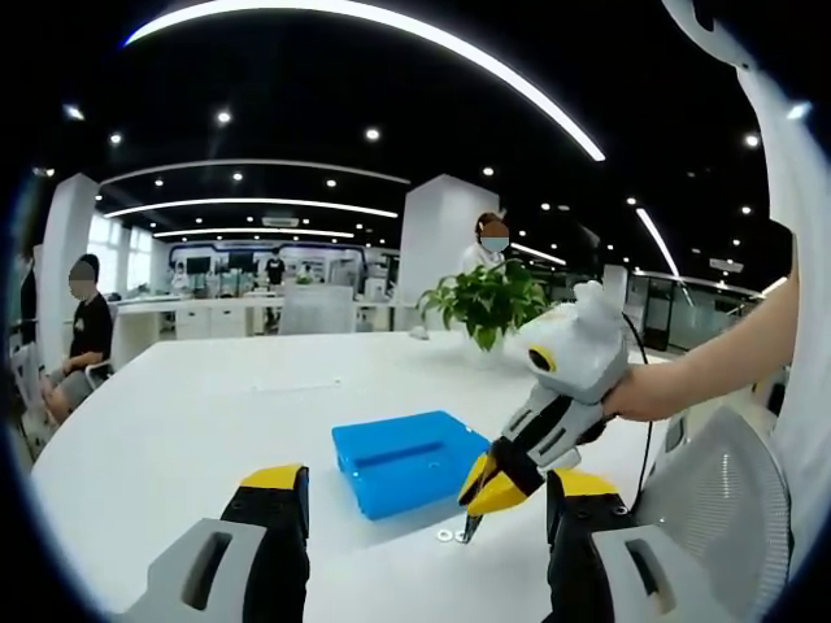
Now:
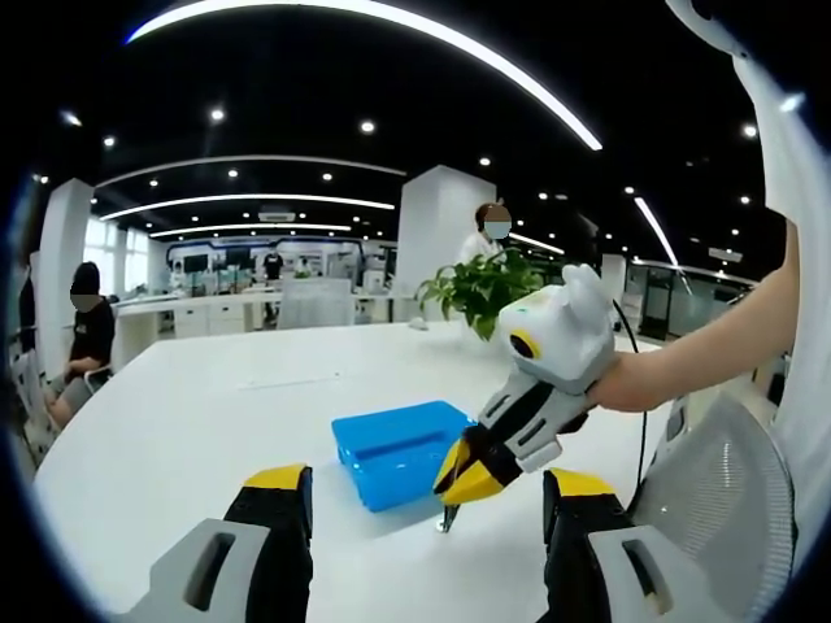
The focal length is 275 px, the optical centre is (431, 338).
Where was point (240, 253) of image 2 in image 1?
[243, 257]
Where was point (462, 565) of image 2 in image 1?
[460, 573]
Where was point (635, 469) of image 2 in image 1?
[637, 478]
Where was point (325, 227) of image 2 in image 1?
[328, 234]
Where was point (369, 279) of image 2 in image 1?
[371, 287]
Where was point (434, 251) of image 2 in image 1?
[435, 260]
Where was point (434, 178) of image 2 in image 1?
[437, 187]
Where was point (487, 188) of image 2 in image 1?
[490, 198]
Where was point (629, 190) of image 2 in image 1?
[631, 201]
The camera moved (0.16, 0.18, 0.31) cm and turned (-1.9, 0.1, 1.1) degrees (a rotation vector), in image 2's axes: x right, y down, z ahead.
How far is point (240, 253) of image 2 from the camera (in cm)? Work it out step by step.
Same point in image 1: (243, 257)
Lens distortion: too large to triangulate
Estimated depth ≈ 402.1 cm
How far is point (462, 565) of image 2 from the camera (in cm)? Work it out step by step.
Same point in image 1: (460, 573)
Lens distortion: too large to triangulate
Estimated depth ≈ 17.8 cm
